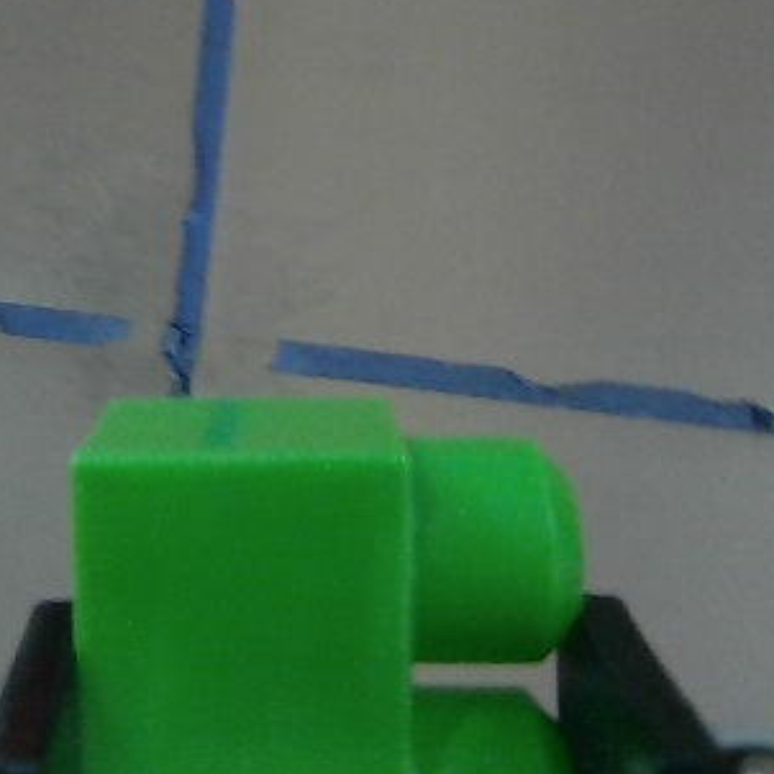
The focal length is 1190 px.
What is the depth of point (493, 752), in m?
0.144
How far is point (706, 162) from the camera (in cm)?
35.9
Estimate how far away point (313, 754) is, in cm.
13.6
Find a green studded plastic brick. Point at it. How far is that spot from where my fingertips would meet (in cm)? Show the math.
Where the fingertips would meet: at (323, 659), depth: about 16.0 cm
Green studded plastic brick: at (278, 552), depth: about 13.5 cm
Ahead = object depth - fingertip depth = 13.5 - 16.0 = -2.5 cm
Right of the fingertips: about -0.7 cm
Down from the fingertips: about -2.1 cm
Straight-line distance = sqrt(ahead^2 + right^2 + down^2) = sqrt((-2.5)^2 + (-0.7)^2 + (-2.1)^2) = 3.3 cm
